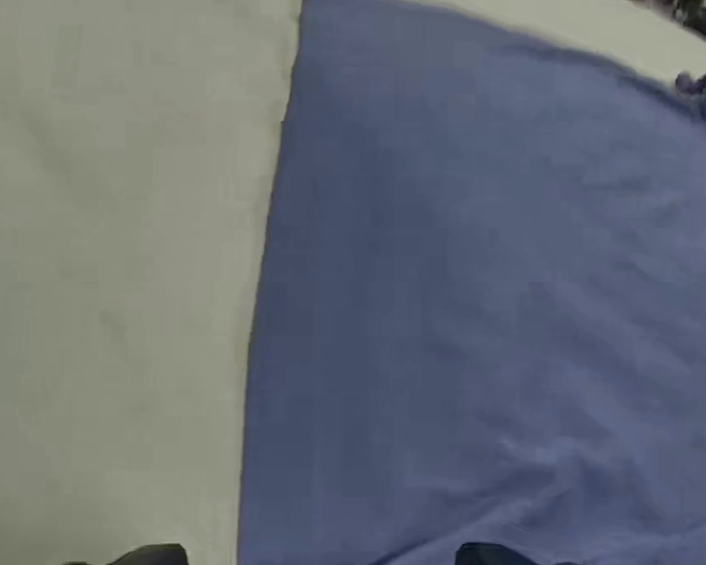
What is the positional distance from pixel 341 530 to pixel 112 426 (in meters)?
0.086

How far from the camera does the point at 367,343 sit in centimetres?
18.6

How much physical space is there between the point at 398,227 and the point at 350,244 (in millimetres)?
27

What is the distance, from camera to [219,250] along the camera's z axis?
7.78 inches

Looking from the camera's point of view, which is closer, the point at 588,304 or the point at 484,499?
the point at 484,499

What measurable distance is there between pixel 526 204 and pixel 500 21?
1.035 feet

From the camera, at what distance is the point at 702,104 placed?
43.1 centimetres

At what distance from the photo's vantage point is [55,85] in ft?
0.821

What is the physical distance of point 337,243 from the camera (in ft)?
0.695

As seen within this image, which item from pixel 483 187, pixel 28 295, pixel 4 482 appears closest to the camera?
pixel 4 482

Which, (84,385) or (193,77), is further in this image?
(193,77)

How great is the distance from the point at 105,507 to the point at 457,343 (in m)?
0.147

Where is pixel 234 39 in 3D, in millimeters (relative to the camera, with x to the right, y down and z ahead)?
(-82, -178, 313)

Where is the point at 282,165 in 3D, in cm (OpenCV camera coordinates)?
(-3.5, -5.9, 23.6)

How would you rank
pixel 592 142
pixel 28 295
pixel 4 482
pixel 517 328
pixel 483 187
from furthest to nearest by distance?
pixel 592 142, pixel 483 187, pixel 517 328, pixel 28 295, pixel 4 482

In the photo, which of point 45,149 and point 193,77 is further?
point 193,77

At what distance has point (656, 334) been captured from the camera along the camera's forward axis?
0.223m

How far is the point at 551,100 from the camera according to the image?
34.8cm

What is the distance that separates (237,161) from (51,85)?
5.88 inches

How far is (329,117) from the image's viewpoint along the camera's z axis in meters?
0.268

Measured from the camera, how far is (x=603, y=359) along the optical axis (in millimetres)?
205

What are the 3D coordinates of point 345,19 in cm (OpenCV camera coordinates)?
(-0.3, -21.6, 35.8)

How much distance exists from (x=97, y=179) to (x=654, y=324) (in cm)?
29.5
